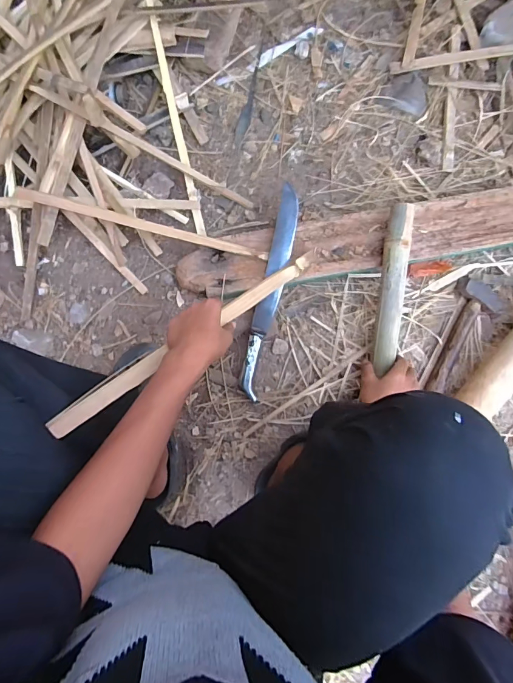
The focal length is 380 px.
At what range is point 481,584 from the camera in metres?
0.712

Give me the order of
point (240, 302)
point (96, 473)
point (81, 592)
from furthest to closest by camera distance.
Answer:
point (240, 302) → point (96, 473) → point (81, 592)

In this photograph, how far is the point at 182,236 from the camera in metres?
0.711

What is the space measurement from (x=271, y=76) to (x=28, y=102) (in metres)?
0.481

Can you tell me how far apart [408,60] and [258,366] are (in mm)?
697

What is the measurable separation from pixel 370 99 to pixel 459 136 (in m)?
0.200

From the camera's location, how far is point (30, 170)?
69.1 centimetres

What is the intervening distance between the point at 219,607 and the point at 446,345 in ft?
1.952

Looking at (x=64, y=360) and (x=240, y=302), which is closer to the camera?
(x=240, y=302)

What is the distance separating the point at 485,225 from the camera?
0.724 meters

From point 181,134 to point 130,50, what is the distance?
0.198 m

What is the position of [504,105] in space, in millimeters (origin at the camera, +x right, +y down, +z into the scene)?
(508, -489, 759)

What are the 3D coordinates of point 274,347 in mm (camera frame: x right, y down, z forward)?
(33, 6, 746)

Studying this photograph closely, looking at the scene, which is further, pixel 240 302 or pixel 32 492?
pixel 240 302

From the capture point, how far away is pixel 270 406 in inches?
28.91

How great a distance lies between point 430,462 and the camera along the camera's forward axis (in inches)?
10.55

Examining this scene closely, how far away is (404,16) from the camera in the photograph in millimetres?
777

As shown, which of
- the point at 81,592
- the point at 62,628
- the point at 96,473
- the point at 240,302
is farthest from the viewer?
the point at 240,302

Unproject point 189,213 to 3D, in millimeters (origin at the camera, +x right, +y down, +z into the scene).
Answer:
(-139, -266, 756)

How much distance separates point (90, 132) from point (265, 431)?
0.707 m

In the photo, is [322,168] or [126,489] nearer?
[126,489]

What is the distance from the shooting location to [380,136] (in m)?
0.762

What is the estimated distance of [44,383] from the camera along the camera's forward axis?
1.405 ft
